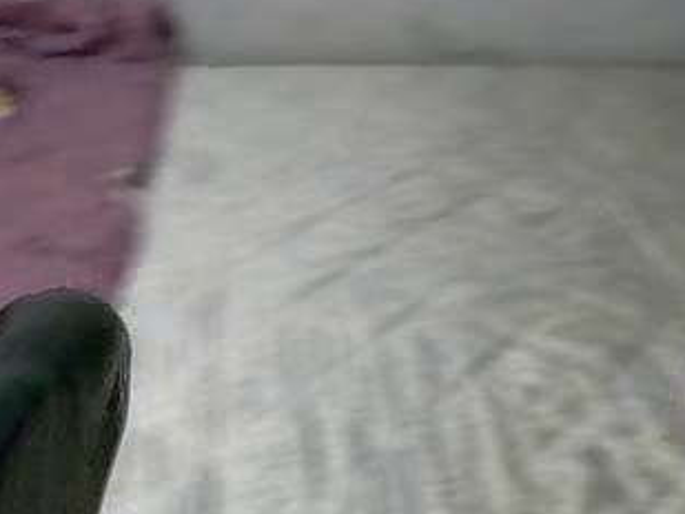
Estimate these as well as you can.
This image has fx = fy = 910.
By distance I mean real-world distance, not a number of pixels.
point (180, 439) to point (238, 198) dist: 413 mm.
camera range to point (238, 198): 1038 mm.
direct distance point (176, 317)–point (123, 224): 163 mm.
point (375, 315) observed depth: 834 mm.
